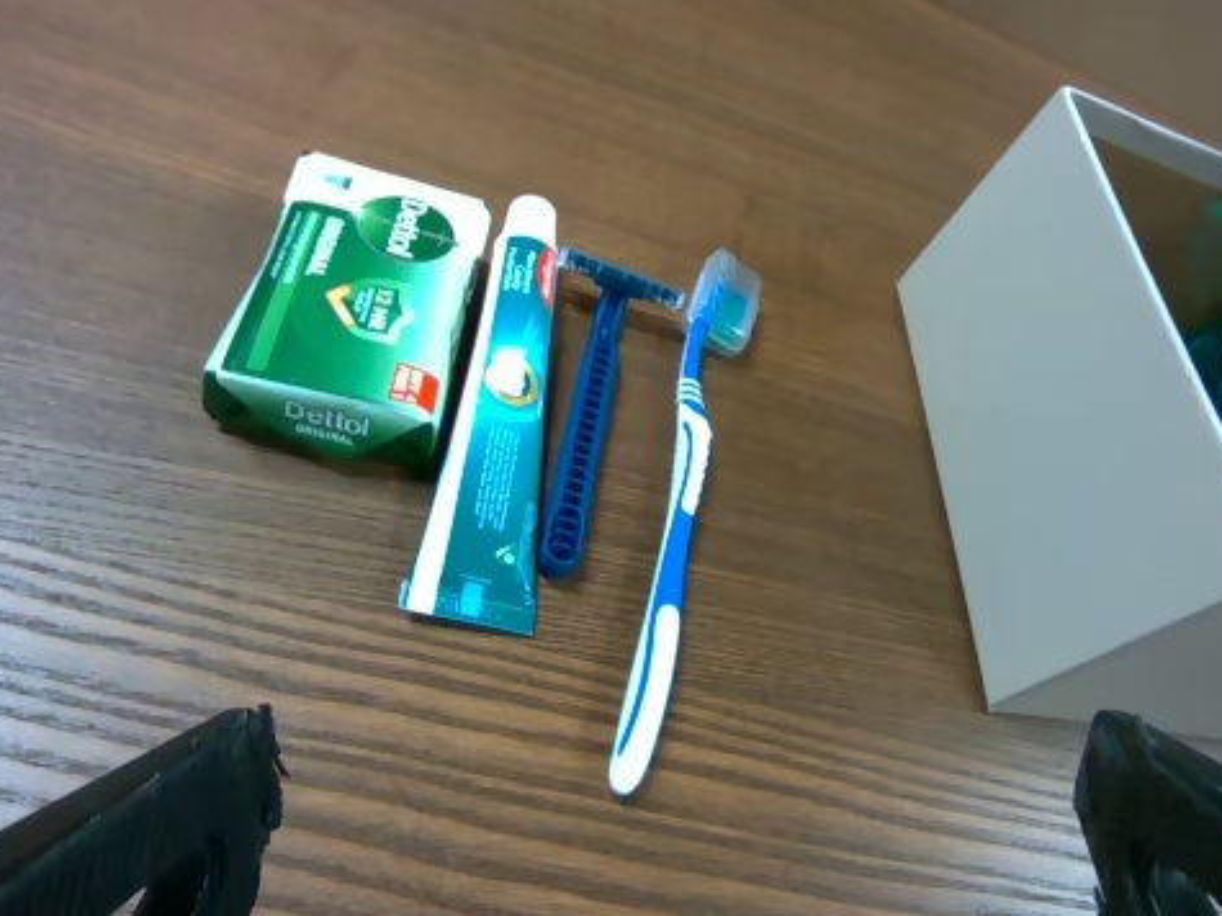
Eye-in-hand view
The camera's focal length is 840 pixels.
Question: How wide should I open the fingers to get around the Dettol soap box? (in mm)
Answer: Approx. 52 mm

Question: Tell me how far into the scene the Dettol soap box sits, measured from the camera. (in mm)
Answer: Approx. 205 mm

